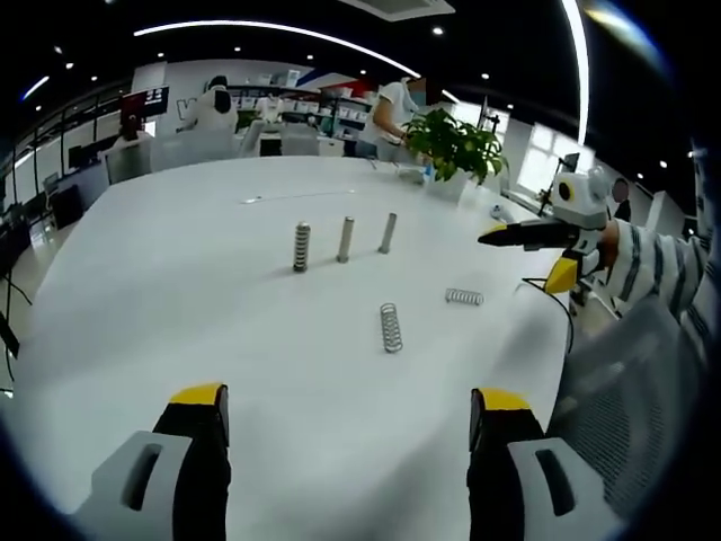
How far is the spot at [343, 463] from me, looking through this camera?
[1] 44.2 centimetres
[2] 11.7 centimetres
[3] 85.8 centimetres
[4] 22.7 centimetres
2
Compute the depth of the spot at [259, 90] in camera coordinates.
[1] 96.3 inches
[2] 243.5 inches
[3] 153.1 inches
3
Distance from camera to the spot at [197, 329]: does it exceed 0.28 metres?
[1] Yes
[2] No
2
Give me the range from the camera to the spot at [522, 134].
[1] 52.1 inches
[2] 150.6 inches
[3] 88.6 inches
2
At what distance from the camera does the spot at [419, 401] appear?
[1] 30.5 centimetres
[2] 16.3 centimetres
2
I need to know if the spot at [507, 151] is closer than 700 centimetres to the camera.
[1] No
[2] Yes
2
